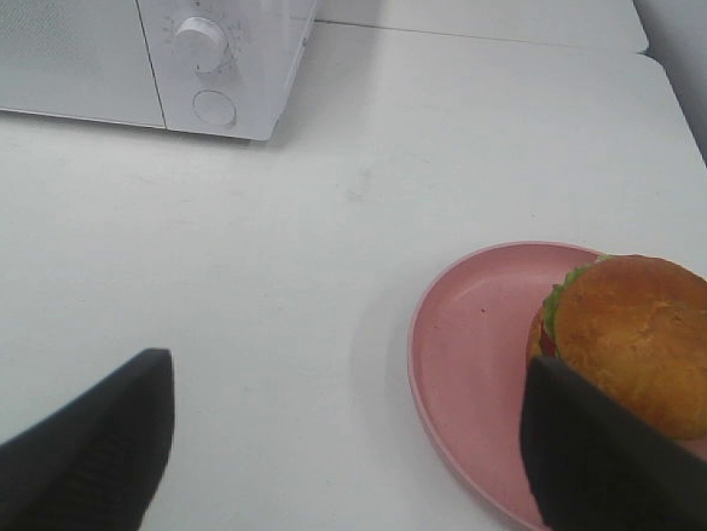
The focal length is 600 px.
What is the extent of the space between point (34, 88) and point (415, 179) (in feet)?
1.087

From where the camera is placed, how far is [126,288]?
43.4 centimetres

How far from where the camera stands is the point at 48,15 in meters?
0.455

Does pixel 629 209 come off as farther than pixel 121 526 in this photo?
Yes

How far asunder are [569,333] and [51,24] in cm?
43.4

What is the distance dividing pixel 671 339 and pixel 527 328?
0.122 metres

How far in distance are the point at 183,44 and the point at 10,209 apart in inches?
7.53

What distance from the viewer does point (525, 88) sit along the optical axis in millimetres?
610

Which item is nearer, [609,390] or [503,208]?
[609,390]

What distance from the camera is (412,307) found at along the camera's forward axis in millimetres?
430

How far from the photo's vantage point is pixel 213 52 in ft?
1.458

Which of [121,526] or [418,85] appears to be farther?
[418,85]

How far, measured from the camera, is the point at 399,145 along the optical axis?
546 millimetres

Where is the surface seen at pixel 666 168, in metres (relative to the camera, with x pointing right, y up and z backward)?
(0.278, 0.086, -0.538)

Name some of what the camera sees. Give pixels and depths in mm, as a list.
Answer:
- pink plate (476, 334): 409 mm
- burger (645, 344): 302 mm

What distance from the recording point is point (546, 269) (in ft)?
1.443

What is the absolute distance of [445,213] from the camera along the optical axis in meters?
0.492

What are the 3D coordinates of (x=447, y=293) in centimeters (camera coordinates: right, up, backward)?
(6.5, -1.9, -41.9)
